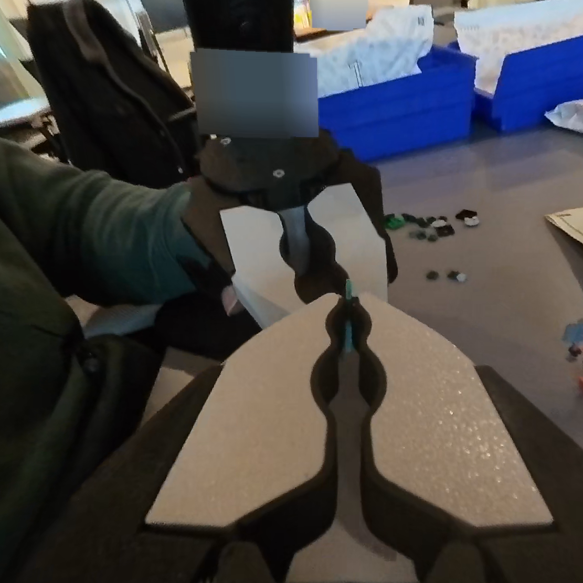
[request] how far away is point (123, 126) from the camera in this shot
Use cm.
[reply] 128.1
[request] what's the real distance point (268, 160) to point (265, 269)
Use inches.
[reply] 2.8
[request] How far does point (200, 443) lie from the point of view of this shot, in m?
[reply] 0.078
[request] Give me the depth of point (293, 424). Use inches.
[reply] 3.1
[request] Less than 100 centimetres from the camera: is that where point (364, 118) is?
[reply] yes
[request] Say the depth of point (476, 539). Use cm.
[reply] 5.6
